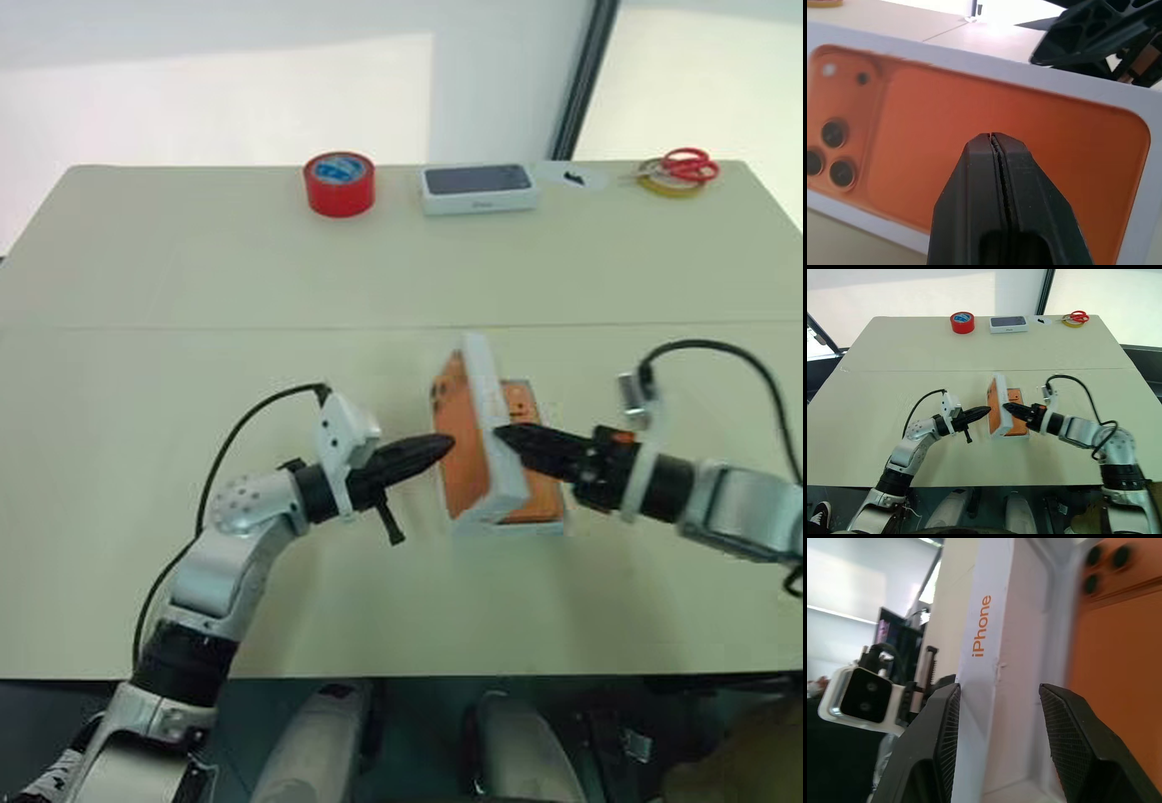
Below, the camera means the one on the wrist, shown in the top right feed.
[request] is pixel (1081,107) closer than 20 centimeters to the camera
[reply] Yes
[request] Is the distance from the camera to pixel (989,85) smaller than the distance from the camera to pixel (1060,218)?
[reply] No
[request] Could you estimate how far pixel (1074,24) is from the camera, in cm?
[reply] 13.2 centimeters
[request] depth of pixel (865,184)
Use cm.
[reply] 14.3 centimeters
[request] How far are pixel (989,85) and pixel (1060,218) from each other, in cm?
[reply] 7.3 centimeters
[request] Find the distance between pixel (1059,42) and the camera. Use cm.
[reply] 13.3 centimeters
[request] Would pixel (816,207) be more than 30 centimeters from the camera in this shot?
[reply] No
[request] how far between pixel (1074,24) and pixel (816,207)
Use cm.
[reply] 16.0 centimeters
